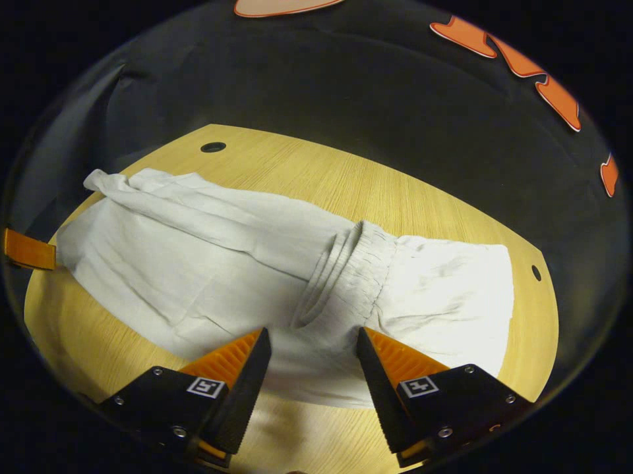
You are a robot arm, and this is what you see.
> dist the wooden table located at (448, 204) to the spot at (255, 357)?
Best guess: 490mm.
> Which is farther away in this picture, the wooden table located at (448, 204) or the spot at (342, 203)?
The wooden table located at (448, 204) is the more distant one.
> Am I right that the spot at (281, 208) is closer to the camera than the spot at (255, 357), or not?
no
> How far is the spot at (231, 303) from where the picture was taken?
I'd estimate 162mm.
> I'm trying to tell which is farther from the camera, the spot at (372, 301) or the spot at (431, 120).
The spot at (431, 120) is more distant.
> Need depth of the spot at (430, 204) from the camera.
Somewhere near 394mm.
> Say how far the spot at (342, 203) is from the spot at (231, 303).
They're about 245mm apart.
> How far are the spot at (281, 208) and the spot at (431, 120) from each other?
Looks like 336mm.
